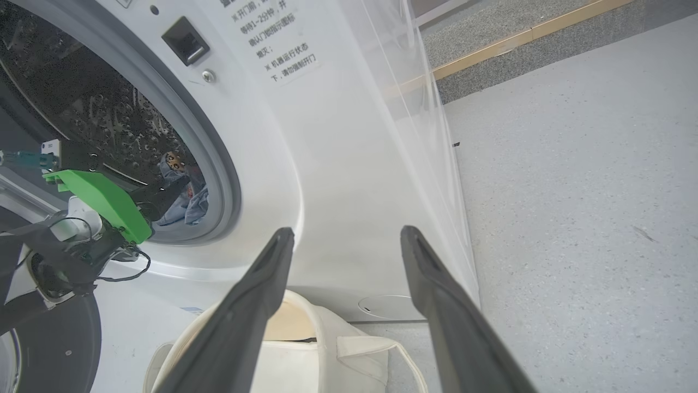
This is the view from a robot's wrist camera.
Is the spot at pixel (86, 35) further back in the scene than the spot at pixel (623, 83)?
No
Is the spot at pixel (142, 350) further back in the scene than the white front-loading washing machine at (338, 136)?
Yes
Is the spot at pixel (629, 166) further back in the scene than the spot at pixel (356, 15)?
Yes
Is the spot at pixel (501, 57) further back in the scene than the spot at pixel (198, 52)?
Yes
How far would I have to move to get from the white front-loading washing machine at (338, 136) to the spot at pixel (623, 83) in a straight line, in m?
0.779 m
